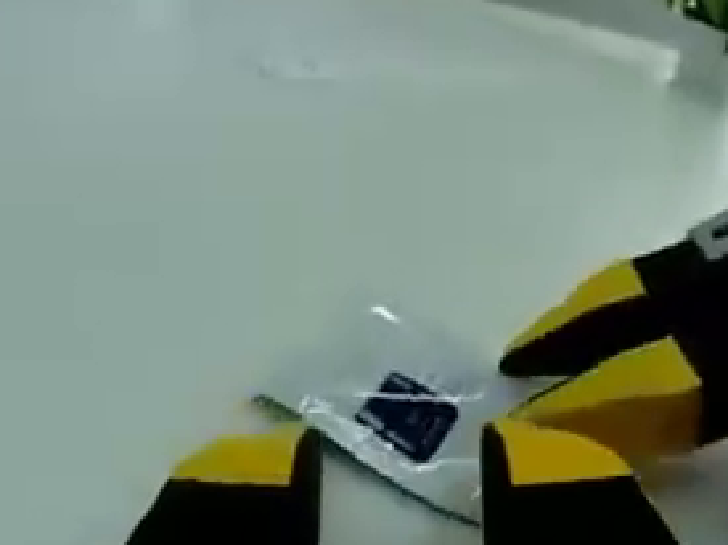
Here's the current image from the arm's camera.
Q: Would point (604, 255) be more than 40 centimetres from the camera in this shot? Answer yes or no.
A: No.
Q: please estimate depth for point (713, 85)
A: About 78.9 centimetres.
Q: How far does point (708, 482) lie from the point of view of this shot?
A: About 14.1 centimetres.
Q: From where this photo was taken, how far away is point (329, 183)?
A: About 24.5 centimetres.
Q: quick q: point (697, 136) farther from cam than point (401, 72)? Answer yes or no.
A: Yes.
